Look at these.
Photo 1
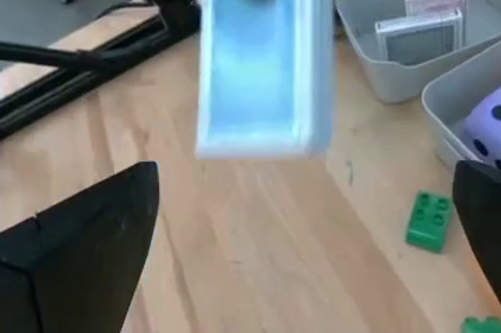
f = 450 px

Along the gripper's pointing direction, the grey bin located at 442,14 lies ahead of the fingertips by 392 millimeters.
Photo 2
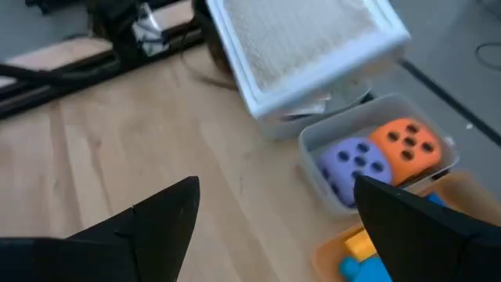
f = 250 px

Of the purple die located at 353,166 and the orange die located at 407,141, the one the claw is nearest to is the purple die.
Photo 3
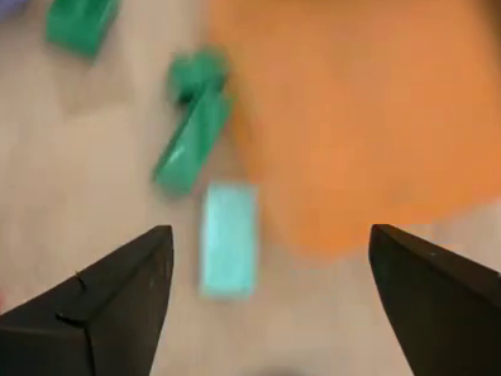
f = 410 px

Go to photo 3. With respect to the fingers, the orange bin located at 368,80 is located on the right.
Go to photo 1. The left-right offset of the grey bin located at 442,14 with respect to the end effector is 184 millimeters right.
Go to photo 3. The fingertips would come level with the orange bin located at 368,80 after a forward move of 213 millimeters.
